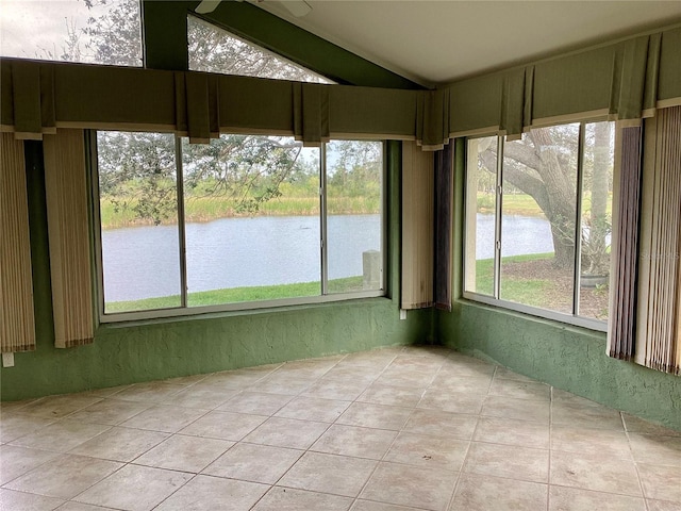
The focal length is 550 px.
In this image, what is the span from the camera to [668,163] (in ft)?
11.7

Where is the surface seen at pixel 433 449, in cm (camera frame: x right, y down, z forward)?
(59, 123, 345)

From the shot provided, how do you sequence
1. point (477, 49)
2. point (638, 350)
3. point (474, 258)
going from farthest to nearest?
point (474, 258), point (477, 49), point (638, 350)

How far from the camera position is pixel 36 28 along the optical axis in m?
4.22

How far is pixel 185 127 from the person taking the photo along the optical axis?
457 centimetres

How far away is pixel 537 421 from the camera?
387 cm

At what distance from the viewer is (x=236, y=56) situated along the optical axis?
16.1 feet

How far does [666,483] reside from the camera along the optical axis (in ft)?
9.89

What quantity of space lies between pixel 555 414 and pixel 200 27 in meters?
4.26

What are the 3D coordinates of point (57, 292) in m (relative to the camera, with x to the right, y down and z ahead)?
(-2.25, 0.29, 4.36)

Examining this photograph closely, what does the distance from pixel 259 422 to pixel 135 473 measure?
942 millimetres

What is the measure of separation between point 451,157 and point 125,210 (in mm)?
3112

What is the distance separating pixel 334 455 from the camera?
3.39 meters

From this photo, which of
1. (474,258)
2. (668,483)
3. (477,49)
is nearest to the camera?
(668,483)

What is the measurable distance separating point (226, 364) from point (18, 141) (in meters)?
2.49

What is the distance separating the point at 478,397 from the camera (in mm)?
4336

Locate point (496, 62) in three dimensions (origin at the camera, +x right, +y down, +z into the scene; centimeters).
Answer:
(134, -166, 471)

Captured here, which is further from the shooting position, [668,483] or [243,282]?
[243,282]

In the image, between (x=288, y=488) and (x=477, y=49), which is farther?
(x=477, y=49)

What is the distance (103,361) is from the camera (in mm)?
4586

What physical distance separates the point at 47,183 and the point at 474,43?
141 inches

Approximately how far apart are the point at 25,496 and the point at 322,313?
9.79ft

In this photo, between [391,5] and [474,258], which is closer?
[391,5]
